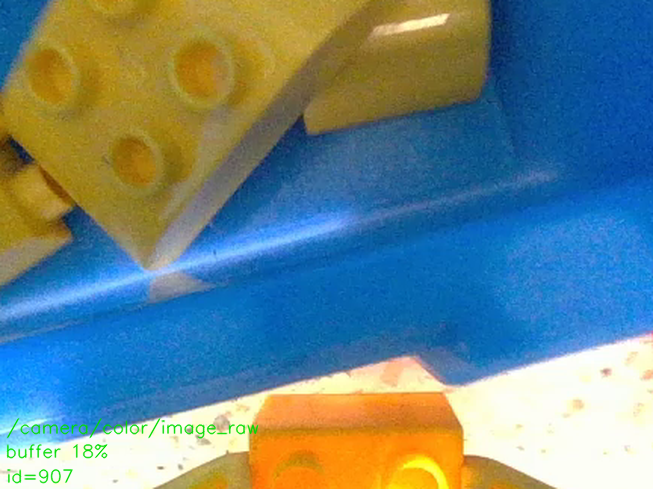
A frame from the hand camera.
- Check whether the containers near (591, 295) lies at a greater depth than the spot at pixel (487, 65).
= no
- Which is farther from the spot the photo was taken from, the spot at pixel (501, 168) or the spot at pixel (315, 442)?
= spot at pixel (501, 168)
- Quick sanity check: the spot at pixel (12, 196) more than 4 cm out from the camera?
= yes
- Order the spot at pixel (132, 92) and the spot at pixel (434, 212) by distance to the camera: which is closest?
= spot at pixel (132, 92)
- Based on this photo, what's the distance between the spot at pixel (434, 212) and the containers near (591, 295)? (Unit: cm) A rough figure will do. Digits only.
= 5
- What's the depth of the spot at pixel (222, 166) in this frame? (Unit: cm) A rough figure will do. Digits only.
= 8
